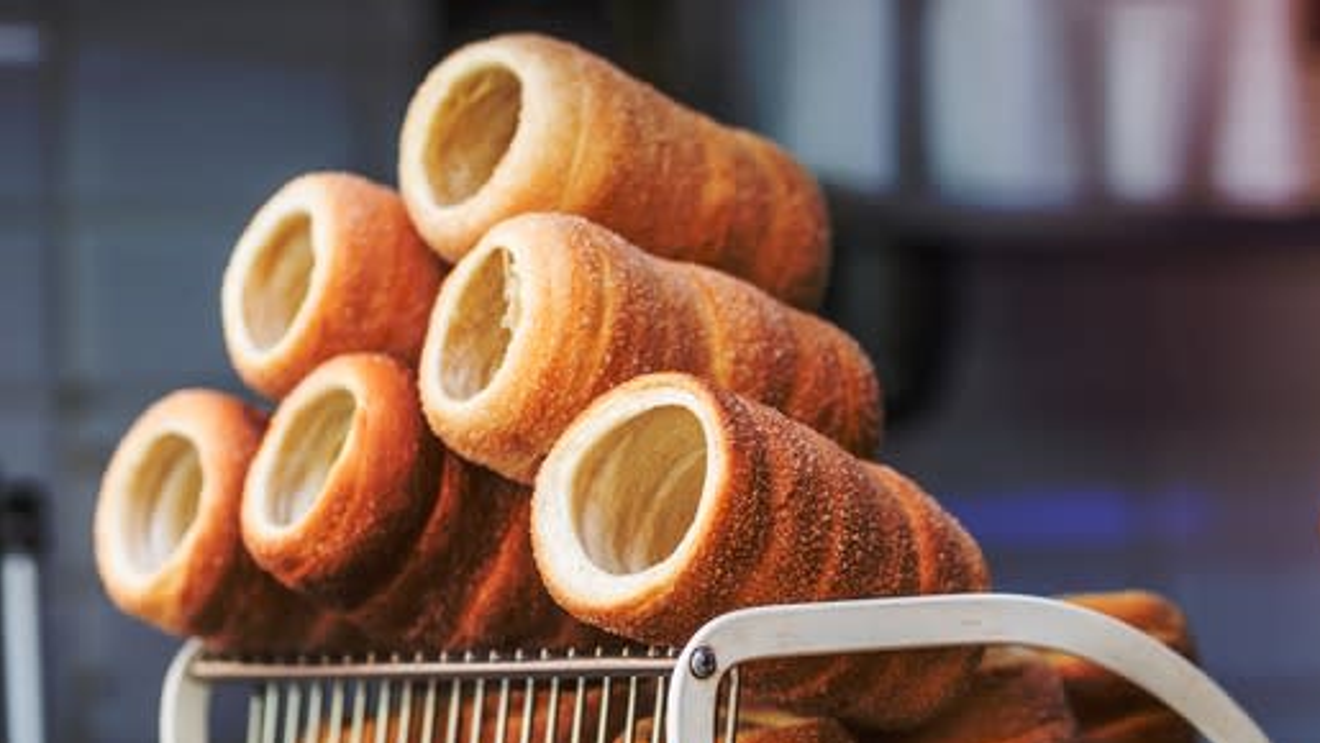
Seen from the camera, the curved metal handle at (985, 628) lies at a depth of 4.8 feet.
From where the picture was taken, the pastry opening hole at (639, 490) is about 4.8 feet away.
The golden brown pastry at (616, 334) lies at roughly 4.8 feet from the camera.
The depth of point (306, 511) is 5.1 feet.
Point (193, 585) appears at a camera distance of 5.3 feet.
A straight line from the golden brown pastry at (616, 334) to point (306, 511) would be 0.5 feet long.
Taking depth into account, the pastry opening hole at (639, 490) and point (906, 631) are 0.4 feet apart.
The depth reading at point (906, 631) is 4.7 feet.
